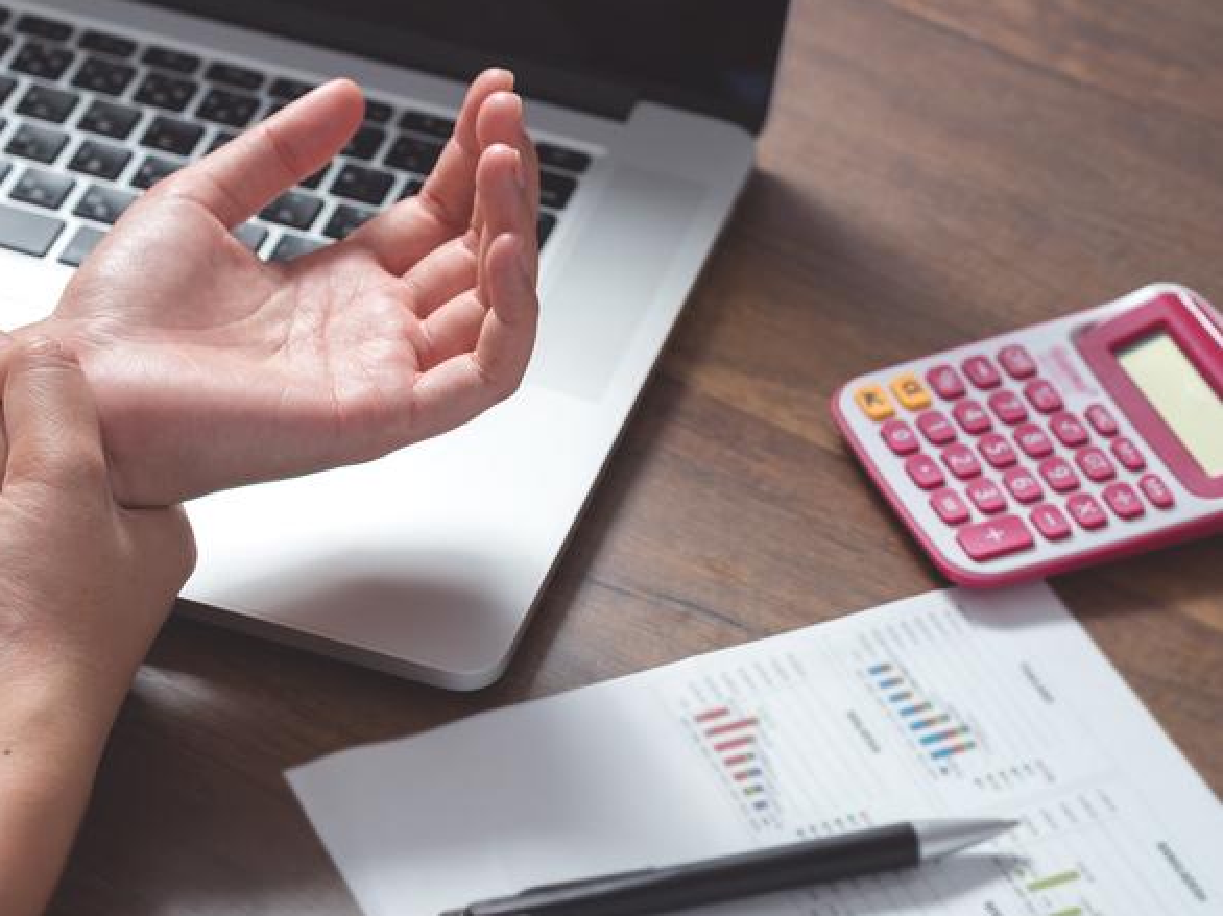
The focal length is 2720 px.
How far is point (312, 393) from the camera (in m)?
0.82
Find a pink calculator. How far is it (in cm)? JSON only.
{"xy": [1054, 439], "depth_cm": 86.5}
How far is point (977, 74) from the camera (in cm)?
101.9
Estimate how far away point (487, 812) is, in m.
0.78
